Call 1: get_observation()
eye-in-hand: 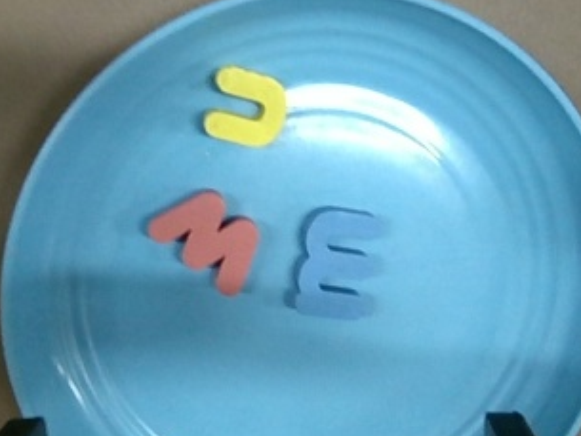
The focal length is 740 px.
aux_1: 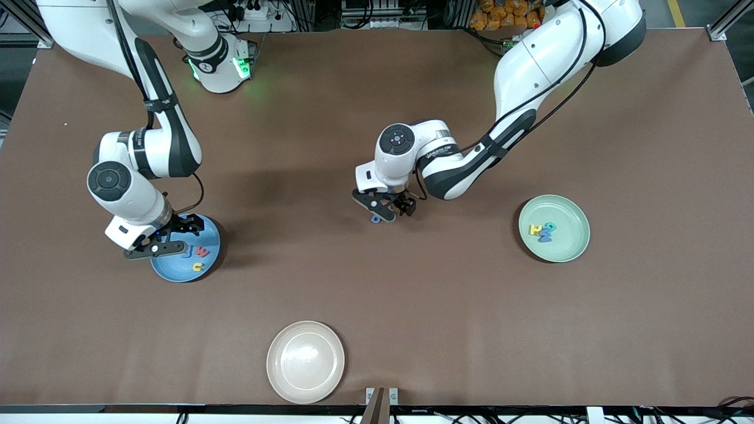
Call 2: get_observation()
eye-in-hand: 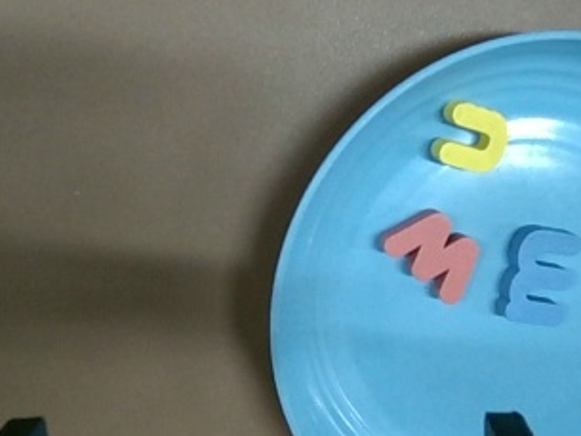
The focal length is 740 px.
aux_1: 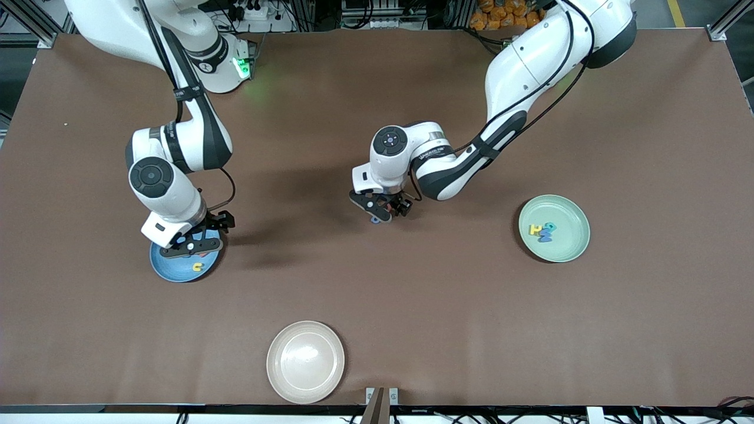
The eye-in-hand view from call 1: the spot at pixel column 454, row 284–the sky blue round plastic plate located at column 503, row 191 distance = 37 millimetres
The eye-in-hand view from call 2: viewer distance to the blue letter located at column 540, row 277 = 274 millimetres
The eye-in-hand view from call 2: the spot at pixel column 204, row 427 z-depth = 280 millimetres
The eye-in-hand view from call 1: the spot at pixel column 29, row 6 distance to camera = 225 millimetres
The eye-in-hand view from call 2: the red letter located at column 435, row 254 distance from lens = 265 millimetres
